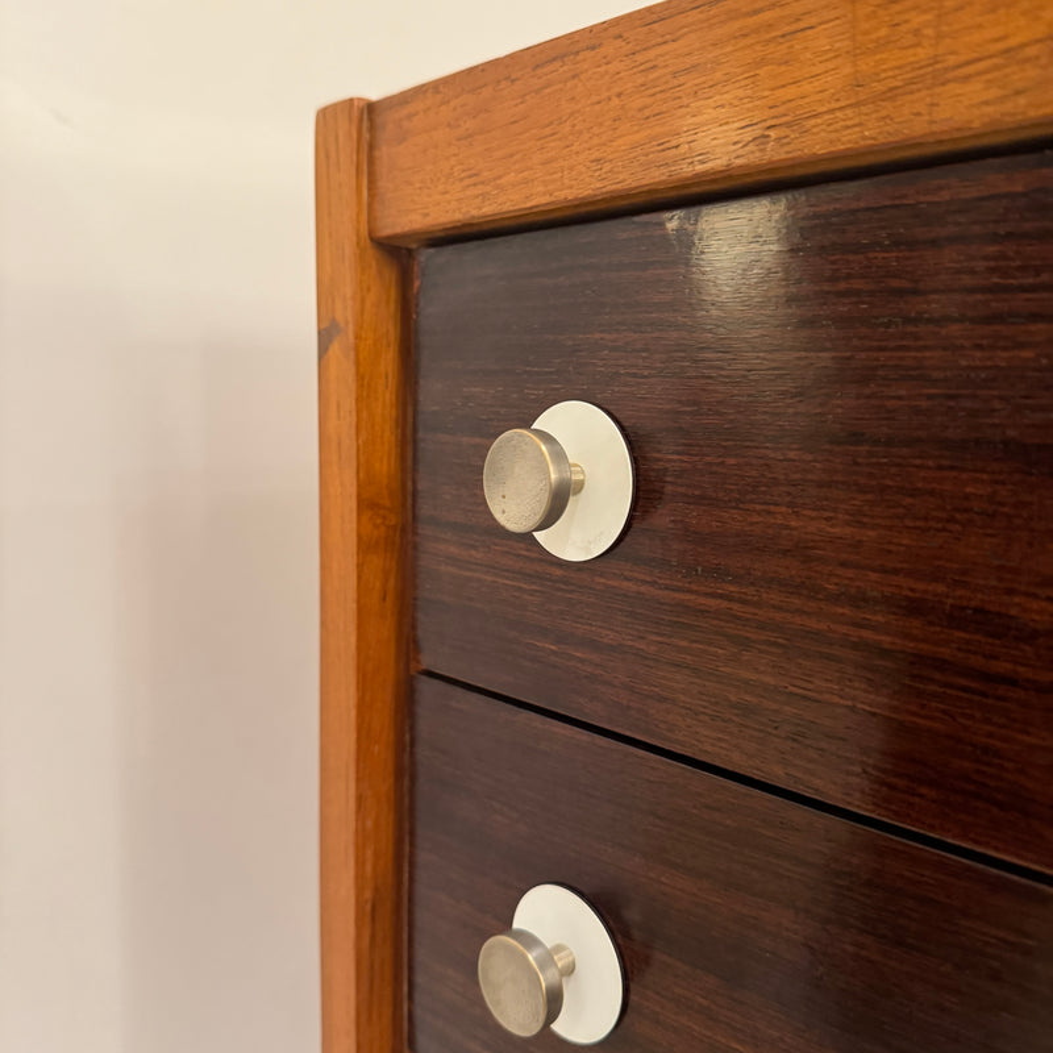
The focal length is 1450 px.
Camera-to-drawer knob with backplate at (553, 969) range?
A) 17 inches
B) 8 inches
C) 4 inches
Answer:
A
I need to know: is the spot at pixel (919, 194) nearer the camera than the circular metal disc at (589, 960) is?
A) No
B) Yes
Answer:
B
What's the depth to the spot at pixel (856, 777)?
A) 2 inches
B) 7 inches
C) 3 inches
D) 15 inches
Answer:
D
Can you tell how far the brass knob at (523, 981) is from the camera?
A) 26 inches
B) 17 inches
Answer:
B
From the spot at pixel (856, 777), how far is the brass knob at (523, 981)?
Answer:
5 inches
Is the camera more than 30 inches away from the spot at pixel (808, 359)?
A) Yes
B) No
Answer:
B
